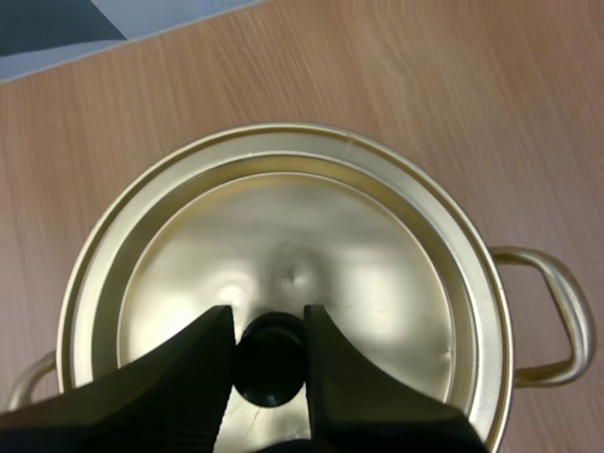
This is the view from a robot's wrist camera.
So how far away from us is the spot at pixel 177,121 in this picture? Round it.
25 centimetres
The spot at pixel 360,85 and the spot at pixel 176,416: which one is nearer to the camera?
the spot at pixel 176,416
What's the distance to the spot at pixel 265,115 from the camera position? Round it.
25 centimetres
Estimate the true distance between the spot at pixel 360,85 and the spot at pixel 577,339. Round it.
19 centimetres
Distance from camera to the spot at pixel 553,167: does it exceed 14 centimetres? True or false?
true
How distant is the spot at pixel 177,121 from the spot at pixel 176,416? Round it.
22 centimetres
